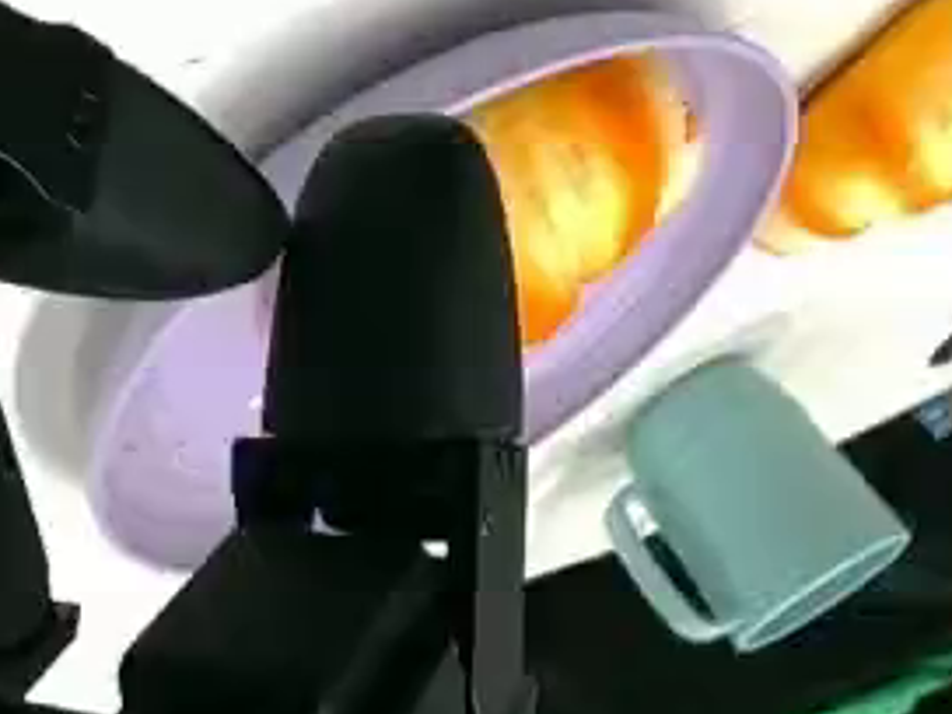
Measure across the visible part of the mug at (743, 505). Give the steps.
Real size: about 9.3 cm
Endpoints: (642, 590), (825, 437)
Size in the image = sqrt((825 - 642)^2 + (590 - 437)^2) = 239 px
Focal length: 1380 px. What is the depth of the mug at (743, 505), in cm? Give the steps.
Distance = focal length * real size / size in the image = 1380 * 9.3 / 239 = 53.7 cm
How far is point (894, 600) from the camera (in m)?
1.098
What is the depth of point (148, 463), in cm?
33.8
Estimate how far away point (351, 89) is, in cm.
27.6
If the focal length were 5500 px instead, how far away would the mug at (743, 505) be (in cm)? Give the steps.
Distance = focal length * real size / size in the image = 5500 * 9.3 / 239 = 214.0 cm
